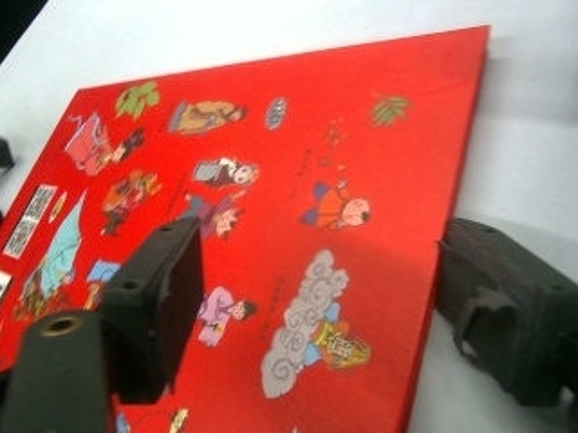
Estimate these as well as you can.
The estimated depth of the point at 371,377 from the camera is 0.086 m.
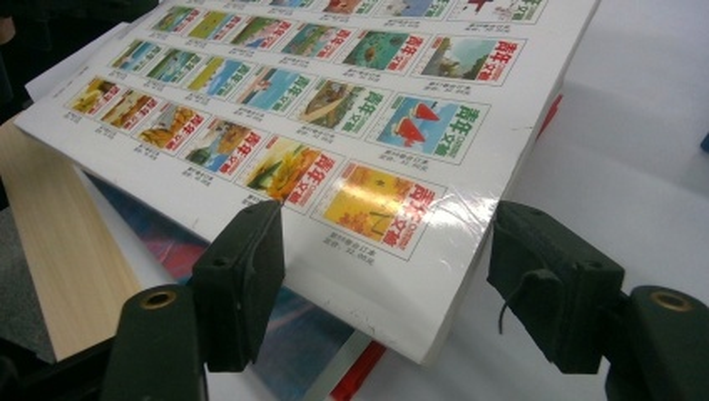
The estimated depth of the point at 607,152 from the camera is 0.170 m.
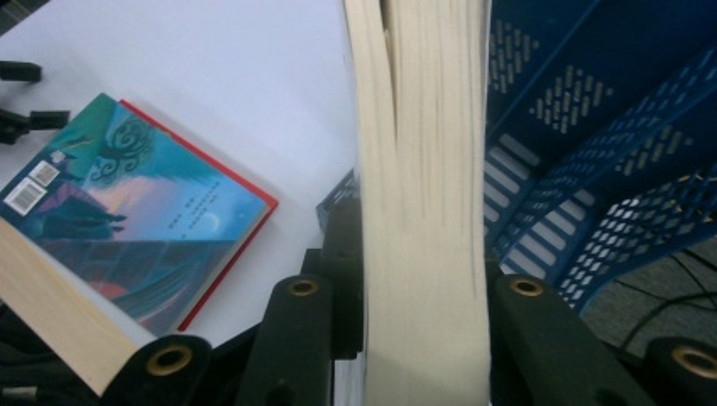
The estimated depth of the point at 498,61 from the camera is 0.405 m.
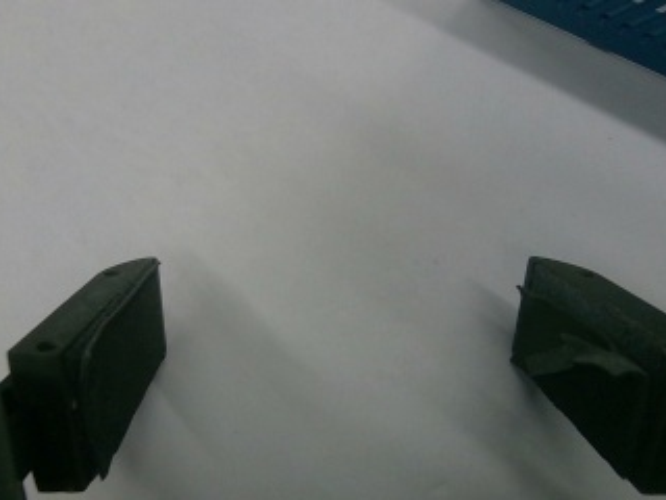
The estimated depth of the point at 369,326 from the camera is 0.109 m.
